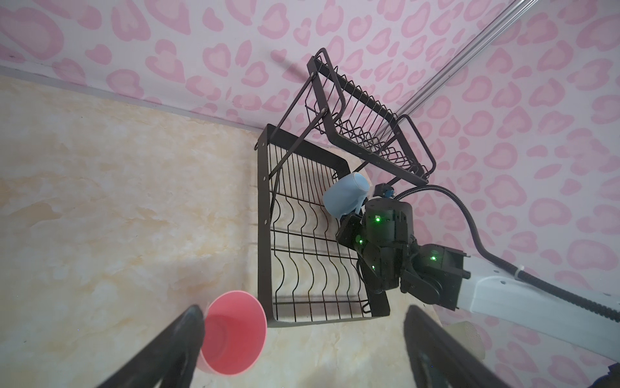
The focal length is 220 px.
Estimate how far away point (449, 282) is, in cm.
30.6
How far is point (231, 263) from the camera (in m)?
0.384
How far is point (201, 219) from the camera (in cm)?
39.1
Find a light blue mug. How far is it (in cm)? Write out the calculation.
Location: (345, 194)
Opposite edges: (328, 212), (367, 181)
Size in pixels = √((367 − 328)² + (212 − 181)²) = 50 px
True size ≈ 12.2 cm
Depth = focal length × true size ÷ size in pixels = 220 × 12.2 ÷ 50 = 53.7 cm
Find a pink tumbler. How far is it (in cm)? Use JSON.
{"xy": [232, 333], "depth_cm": 31.1}
